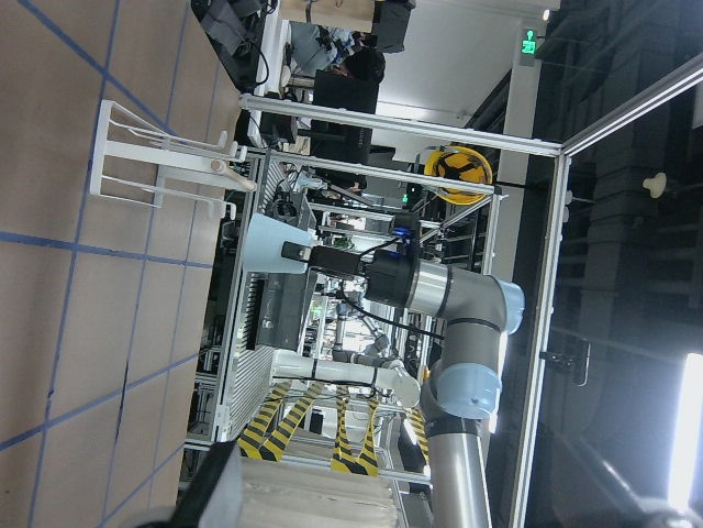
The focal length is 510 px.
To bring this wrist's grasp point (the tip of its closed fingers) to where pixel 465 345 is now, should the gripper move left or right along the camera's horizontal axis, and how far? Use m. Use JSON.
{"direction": "right", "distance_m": 0.120}

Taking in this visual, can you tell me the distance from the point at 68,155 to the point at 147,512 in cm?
81.6

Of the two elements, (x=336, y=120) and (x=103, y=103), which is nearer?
(x=103, y=103)

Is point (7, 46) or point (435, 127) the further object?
point (435, 127)

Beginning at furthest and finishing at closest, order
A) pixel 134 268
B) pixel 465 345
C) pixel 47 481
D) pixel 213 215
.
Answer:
pixel 213 215 → pixel 134 268 → pixel 47 481 → pixel 465 345

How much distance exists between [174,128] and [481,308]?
0.60 m

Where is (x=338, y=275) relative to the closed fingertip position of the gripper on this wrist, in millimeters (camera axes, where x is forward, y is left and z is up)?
(486, 34, 43)

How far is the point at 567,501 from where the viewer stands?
0.14 meters

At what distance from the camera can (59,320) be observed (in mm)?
635

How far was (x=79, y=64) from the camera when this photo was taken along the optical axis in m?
0.59

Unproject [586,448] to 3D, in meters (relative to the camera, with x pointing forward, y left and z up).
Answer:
(0.134, -0.061, -0.049)

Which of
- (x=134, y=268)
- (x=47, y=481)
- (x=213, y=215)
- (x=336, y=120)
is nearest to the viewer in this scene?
(x=47, y=481)

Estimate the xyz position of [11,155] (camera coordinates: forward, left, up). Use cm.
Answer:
(50.2, 34.2, 10.7)

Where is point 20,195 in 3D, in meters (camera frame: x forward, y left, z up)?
(0.524, 0.348, 0.070)

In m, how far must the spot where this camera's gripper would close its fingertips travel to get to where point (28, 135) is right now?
0.54

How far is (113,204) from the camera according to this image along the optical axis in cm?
71.6

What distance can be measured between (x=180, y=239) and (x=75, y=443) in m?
0.41

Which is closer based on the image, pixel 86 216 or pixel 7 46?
pixel 7 46

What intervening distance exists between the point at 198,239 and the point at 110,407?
40.1cm

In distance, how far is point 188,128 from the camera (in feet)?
3.08

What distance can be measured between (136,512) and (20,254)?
692 millimetres

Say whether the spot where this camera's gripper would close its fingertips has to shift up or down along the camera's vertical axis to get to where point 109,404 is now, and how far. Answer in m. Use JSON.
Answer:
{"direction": "down", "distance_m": 0.167}

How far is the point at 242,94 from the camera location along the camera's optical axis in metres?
1.24

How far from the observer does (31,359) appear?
0.59m

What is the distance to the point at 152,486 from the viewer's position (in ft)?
3.51

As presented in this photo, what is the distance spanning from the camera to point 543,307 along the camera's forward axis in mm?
1310

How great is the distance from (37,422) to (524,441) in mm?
995
